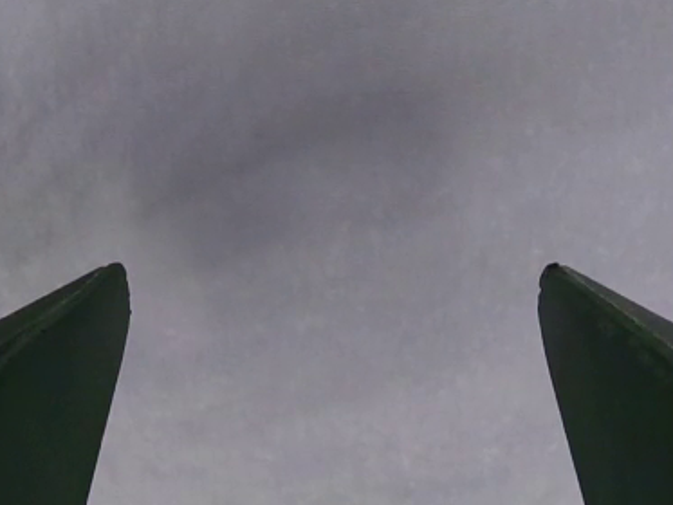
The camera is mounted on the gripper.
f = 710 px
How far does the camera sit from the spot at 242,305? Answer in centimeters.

19.5 cm

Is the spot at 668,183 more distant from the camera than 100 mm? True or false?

true

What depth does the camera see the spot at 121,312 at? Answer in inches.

5.8 in

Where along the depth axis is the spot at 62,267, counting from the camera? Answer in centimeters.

18.2 cm

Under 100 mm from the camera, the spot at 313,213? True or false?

false

